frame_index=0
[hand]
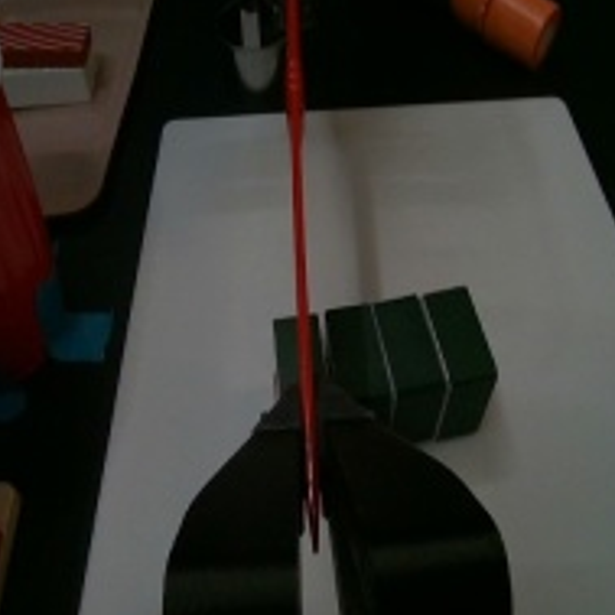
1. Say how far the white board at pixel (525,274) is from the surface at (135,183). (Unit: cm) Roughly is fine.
24 cm
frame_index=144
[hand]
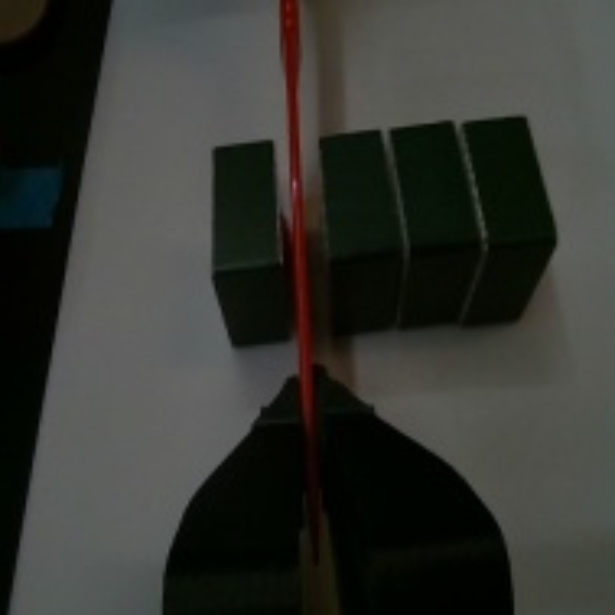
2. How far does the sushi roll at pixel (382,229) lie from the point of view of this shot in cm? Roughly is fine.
15 cm
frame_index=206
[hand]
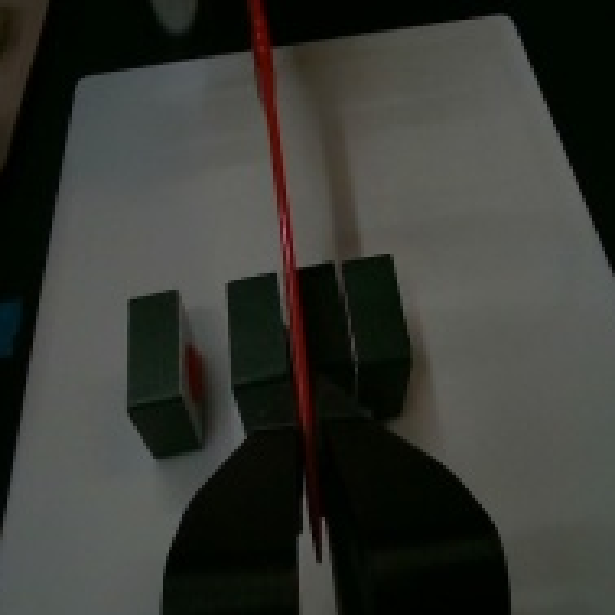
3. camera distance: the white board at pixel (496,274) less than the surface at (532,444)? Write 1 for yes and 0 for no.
0
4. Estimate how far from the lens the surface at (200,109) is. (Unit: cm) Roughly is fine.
30 cm
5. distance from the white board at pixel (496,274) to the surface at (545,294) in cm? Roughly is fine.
2 cm
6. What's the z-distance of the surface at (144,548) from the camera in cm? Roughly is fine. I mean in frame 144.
16 cm
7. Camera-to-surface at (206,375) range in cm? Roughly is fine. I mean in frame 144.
18 cm
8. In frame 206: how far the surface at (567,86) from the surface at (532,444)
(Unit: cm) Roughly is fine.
17 cm
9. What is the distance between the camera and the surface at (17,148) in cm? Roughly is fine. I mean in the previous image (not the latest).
23 cm
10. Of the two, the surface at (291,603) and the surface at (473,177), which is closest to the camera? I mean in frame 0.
the surface at (291,603)
